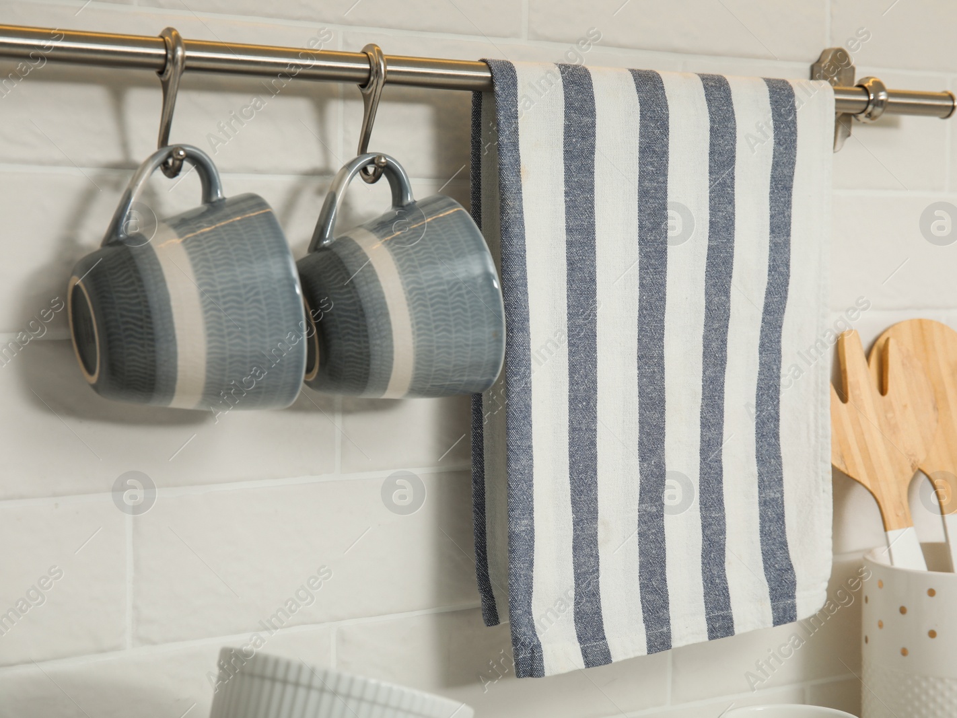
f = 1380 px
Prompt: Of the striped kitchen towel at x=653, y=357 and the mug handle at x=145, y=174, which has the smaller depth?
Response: The mug handle.

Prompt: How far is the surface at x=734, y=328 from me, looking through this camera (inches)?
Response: 29.3 inches.

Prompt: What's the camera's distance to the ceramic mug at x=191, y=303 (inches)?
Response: 23.4 inches.

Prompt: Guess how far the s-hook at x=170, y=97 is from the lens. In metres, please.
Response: 0.636 metres.

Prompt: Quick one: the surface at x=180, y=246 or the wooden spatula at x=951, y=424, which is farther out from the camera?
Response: The wooden spatula at x=951, y=424.

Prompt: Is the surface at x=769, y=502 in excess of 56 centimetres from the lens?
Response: Yes.

